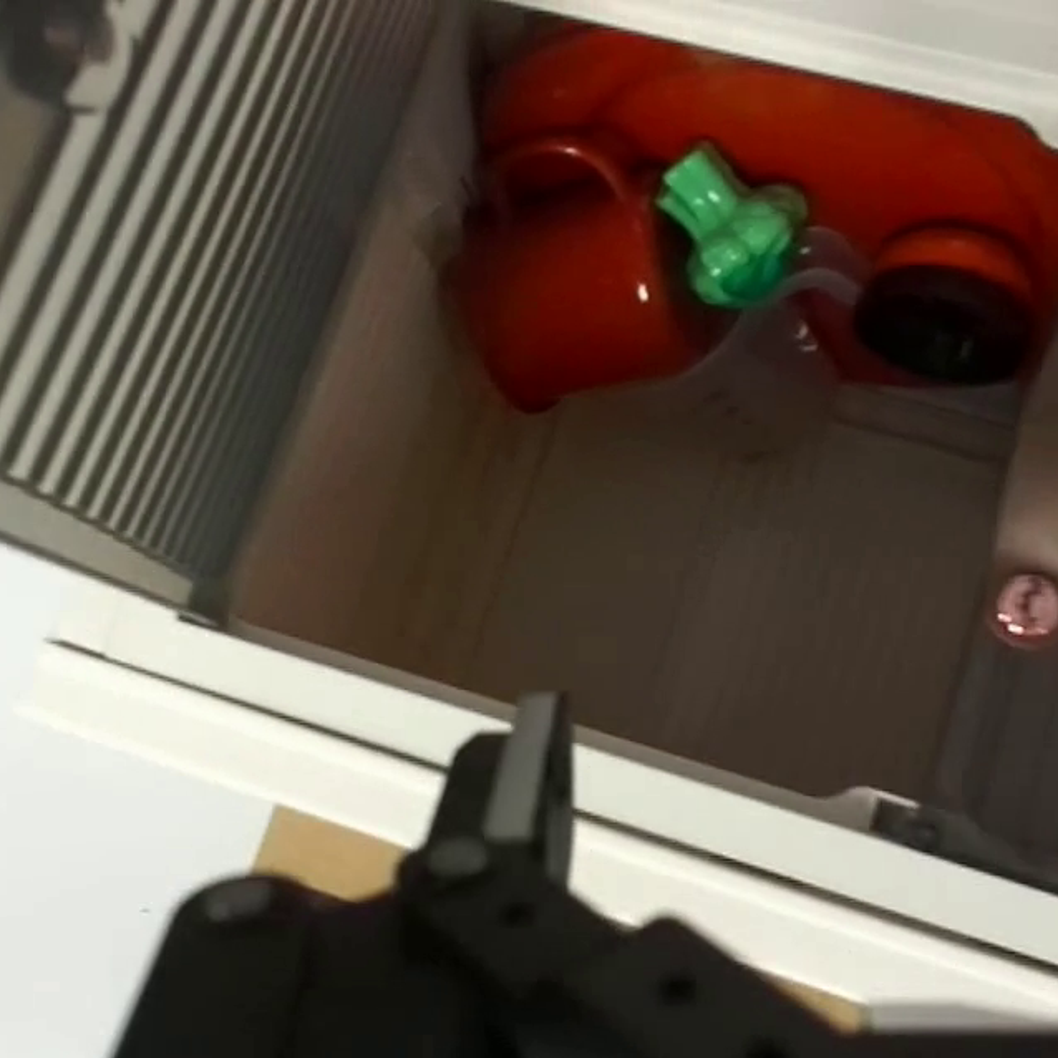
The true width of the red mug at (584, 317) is 3.7 inches.
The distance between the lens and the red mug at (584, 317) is 18.6 inches.
